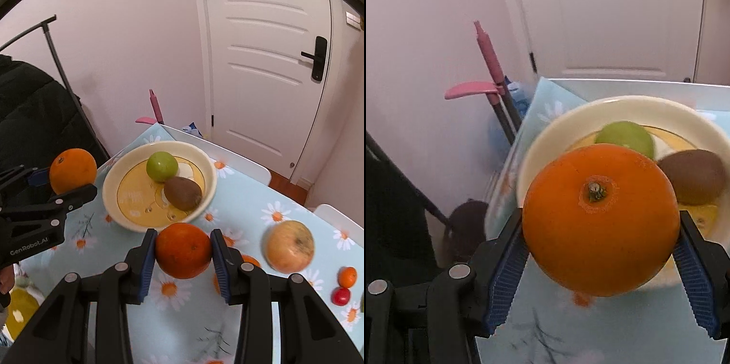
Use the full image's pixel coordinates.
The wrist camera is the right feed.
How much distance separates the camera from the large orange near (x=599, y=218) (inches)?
3.4

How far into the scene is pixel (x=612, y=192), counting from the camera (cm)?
8.8

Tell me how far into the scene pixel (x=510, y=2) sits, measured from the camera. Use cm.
106.1

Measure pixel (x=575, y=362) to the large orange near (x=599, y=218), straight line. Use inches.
6.6

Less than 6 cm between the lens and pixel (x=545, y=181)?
no

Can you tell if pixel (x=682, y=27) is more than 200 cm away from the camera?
no

